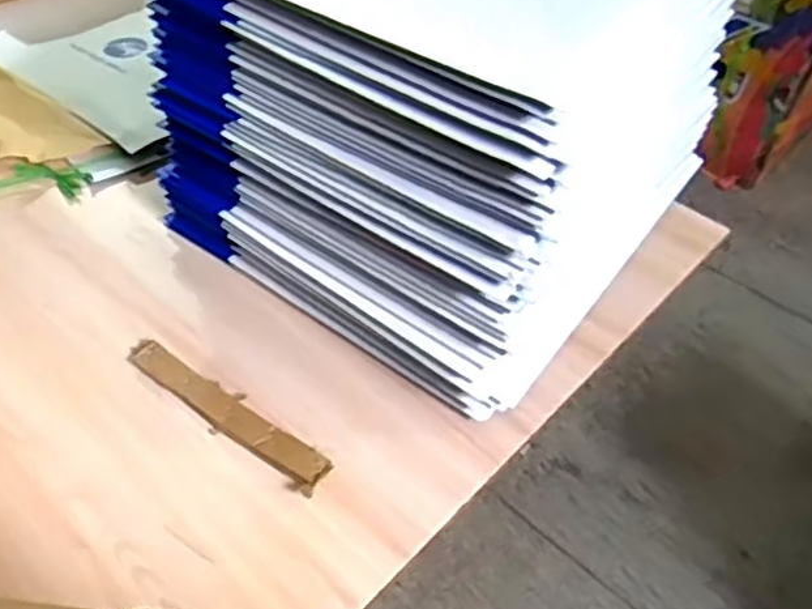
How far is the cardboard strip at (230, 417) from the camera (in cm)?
78.3
